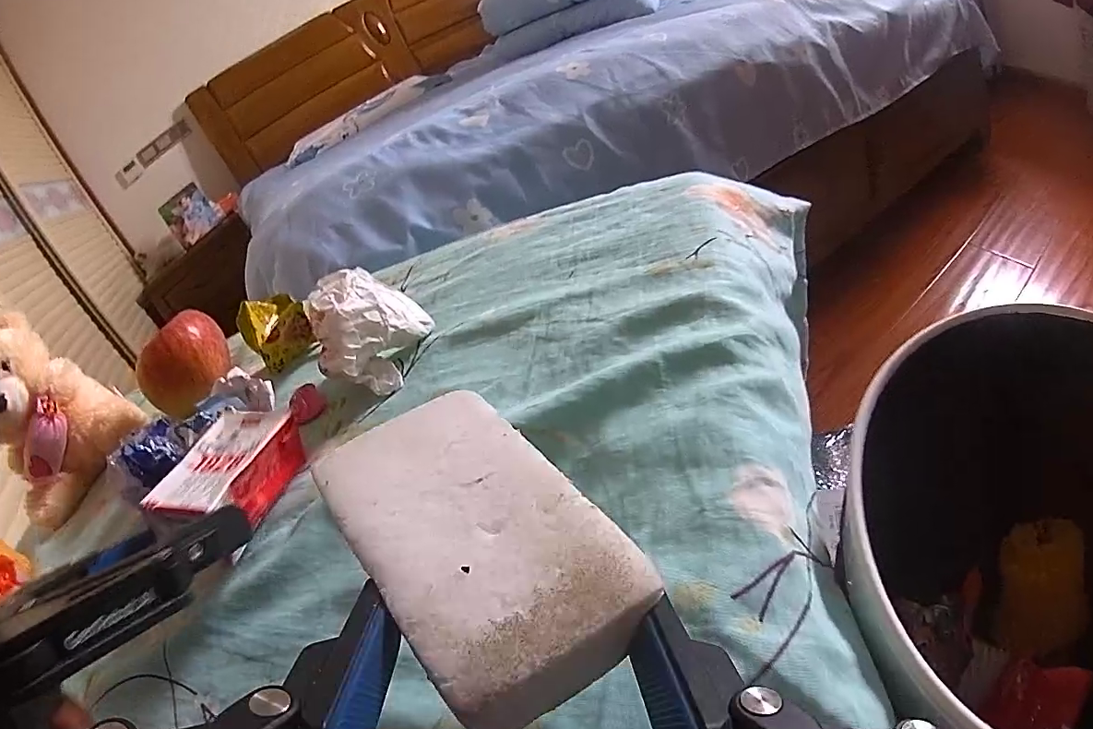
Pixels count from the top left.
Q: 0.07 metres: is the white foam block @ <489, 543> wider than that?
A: No.
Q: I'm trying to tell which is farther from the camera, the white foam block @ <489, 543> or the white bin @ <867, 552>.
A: The white bin.
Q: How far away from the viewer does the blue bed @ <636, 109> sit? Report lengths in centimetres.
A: 57.7 centimetres.
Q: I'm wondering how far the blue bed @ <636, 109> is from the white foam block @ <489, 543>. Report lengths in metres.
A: 0.644 metres.
